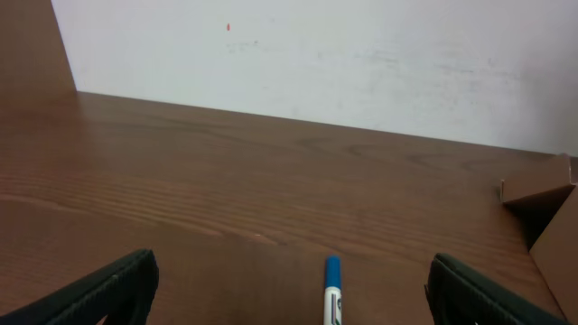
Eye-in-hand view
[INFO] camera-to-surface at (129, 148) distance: 47.2 cm
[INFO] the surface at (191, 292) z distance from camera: 26.5 cm
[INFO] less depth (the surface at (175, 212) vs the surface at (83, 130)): the surface at (175, 212)
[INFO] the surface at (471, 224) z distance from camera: 38.2 cm
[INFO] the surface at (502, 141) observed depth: 58.5 cm
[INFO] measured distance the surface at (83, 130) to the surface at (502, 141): 79.3 cm
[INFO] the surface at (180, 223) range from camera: 33.9 cm
